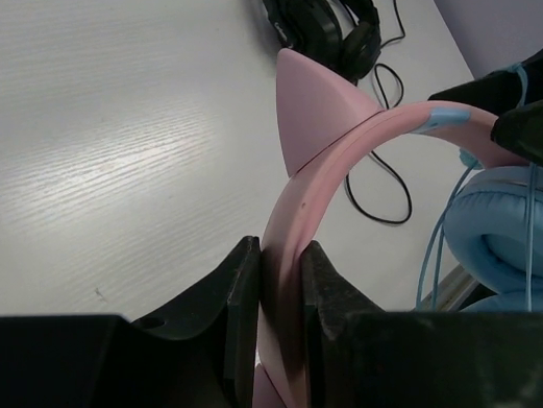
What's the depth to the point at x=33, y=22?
Approximately 14 inches.
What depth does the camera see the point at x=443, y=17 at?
The camera is 27 inches from the point at x=443, y=17.
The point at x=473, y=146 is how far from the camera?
Somewhere near 7 inches.
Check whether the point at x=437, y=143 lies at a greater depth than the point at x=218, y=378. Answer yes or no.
Yes
